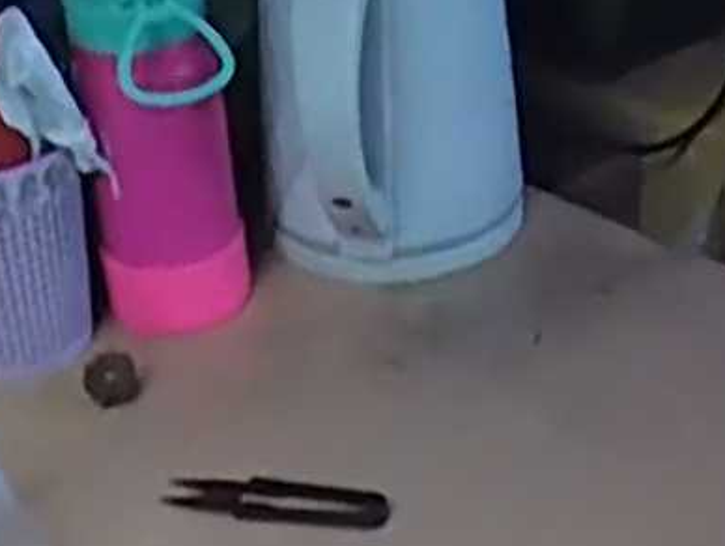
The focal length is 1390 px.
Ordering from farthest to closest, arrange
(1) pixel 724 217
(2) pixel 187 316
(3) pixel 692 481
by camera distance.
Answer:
(1) pixel 724 217
(2) pixel 187 316
(3) pixel 692 481

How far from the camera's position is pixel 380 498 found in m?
0.608

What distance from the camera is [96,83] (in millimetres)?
658

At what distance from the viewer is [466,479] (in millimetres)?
618

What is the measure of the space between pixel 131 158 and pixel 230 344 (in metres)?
0.108

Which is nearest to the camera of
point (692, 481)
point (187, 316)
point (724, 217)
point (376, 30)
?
point (692, 481)

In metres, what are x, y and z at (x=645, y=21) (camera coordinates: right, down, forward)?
(0.199, -0.177, 0.979)

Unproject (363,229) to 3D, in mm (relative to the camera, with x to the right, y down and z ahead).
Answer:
(1, -23, 742)

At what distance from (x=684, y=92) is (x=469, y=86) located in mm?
278

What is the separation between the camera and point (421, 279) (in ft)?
2.530

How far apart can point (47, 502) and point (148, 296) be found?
0.481 ft

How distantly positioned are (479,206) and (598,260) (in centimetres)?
7.3

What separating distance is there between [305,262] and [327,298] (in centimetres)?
6.3

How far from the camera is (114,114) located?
0.670 m

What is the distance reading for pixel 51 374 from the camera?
0.714m

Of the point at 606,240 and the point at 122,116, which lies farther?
the point at 606,240

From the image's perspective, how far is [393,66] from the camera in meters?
0.710

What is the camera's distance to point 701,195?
3.121 ft

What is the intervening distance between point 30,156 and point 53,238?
0.050 metres

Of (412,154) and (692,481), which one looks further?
(412,154)

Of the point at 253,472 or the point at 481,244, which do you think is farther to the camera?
the point at 481,244

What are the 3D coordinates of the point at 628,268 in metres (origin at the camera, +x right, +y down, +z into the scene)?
(0.145, -0.003, 0.758)

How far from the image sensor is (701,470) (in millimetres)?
627
